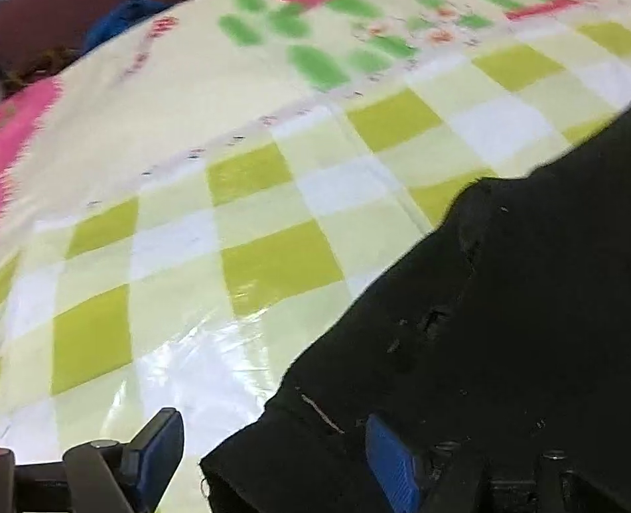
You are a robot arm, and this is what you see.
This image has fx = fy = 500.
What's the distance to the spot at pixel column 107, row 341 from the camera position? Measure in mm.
241 mm

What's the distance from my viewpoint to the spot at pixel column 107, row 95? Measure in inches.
23.5 in

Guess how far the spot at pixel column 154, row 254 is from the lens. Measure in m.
0.281 m

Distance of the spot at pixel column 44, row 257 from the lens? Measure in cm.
31.7 cm

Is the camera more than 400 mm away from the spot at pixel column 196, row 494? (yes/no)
no

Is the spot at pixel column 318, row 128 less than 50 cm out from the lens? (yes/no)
yes

